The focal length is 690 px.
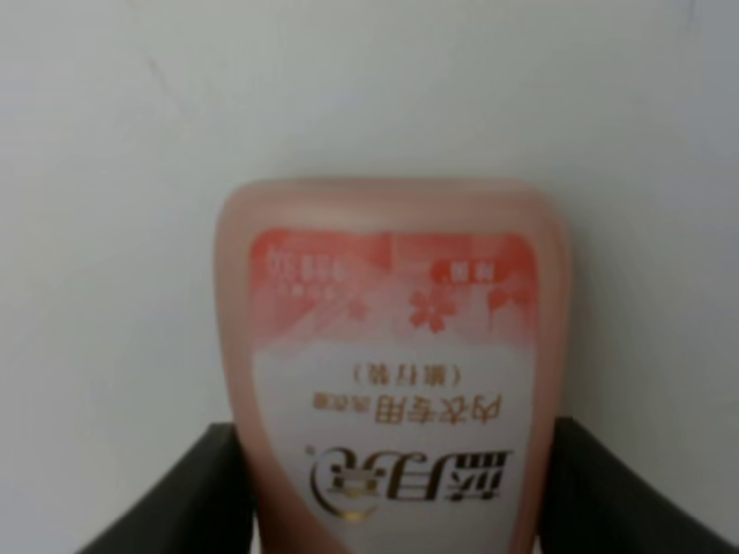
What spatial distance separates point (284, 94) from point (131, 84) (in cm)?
2.8

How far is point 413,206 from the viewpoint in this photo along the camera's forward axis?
101 mm

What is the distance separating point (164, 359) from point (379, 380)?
5.6cm

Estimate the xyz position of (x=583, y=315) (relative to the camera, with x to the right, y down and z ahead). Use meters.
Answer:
(0.041, 0.007, 0.134)

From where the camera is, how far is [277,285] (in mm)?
103

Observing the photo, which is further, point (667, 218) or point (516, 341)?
point (667, 218)

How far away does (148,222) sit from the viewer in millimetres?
134

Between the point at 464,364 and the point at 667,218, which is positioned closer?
the point at 464,364

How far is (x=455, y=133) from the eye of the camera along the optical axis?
128 millimetres

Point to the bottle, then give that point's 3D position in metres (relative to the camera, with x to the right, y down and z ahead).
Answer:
(393, 334), at (0.004, 0.008, 0.103)

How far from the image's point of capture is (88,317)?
0.14m

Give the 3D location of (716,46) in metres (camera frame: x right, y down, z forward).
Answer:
(0.061, -0.041, 0.123)

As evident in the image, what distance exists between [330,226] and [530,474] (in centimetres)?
5.1

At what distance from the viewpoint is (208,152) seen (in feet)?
0.43

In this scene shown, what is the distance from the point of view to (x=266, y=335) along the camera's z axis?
4.15 inches

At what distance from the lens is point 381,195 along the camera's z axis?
0.338 feet

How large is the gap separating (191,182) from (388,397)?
0.191 ft
